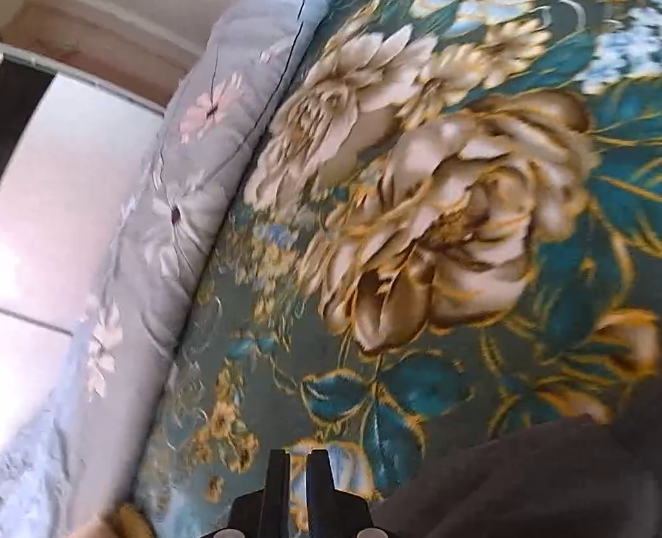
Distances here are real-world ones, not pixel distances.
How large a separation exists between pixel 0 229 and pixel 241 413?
1489mm

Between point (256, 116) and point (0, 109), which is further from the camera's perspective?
point (0, 109)

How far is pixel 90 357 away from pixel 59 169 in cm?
107.3

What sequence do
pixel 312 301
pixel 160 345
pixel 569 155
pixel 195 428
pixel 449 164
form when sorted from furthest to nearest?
pixel 160 345 → pixel 195 428 → pixel 312 301 → pixel 449 164 → pixel 569 155

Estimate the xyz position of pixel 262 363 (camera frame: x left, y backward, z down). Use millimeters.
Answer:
(57, -321, 78)

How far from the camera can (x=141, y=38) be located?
8.058 feet

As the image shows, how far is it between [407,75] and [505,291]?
9.25 inches

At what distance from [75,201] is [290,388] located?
58.79 inches

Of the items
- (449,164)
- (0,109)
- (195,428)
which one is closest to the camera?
(449,164)

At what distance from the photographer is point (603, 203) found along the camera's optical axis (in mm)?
163

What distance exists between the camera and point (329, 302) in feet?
0.938

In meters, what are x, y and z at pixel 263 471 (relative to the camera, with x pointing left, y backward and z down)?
(0.049, -0.266, 0.149)

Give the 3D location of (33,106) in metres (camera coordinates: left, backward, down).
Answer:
(1.147, -1.186, -0.746)

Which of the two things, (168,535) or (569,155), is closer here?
(569,155)

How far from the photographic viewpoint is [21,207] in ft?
3.940

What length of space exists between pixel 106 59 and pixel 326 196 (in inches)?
118.08

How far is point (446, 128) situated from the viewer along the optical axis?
26.9cm

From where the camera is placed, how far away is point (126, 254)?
0.598 meters

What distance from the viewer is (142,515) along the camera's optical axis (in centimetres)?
39.1

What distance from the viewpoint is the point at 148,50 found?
2.519 metres

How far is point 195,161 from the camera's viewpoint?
0.526 metres

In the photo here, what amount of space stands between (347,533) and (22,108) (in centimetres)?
179.8

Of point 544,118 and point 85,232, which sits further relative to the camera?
point 85,232
